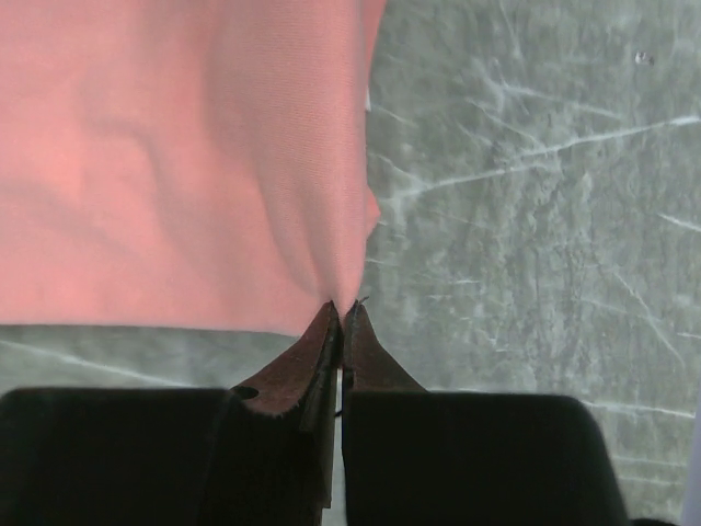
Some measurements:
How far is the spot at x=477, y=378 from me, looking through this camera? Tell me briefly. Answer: 0.293 metres, roughly.
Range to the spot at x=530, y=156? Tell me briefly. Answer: The camera is 0.272 metres from the spot at x=530, y=156.
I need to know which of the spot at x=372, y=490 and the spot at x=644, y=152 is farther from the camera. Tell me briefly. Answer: I think the spot at x=644, y=152.
